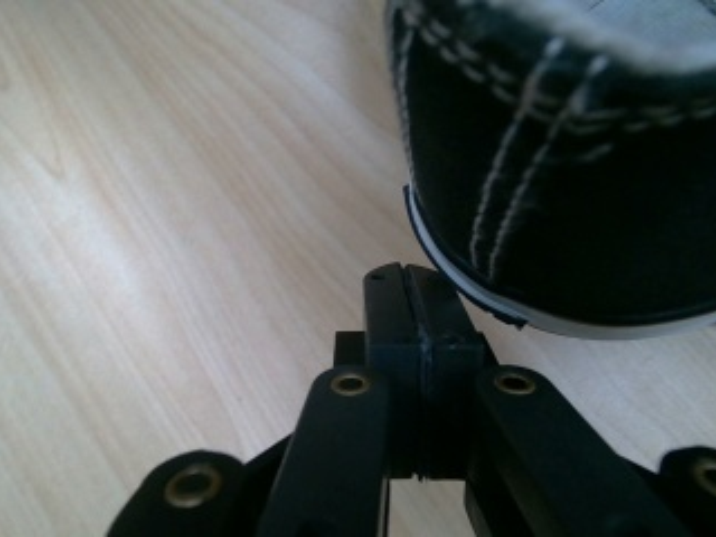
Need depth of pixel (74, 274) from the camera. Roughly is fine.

8 inches

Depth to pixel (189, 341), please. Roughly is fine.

7 inches

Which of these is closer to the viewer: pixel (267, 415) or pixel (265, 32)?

Pixel (267, 415)

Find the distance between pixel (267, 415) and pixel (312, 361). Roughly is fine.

1 inch

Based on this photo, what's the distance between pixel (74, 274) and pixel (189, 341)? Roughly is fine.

2 inches

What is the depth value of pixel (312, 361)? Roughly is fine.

7 inches

